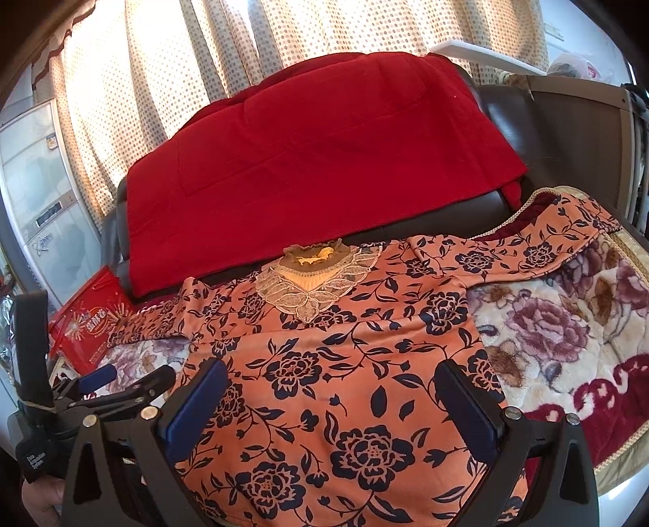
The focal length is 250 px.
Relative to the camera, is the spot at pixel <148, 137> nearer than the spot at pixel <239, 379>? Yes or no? no
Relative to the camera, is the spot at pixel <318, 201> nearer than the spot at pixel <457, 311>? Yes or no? no
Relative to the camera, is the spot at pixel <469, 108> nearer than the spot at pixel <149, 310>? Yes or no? yes
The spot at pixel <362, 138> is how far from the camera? 45.4 centimetres
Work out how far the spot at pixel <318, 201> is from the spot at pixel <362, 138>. 16.4 centimetres
